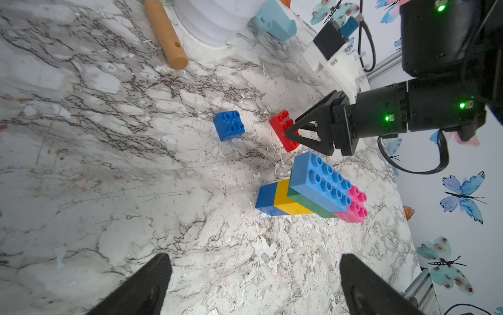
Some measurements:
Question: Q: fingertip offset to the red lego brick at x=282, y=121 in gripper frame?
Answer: 4.8 cm to the right, 0.8 cm up and 23.2 cm forward to get there.

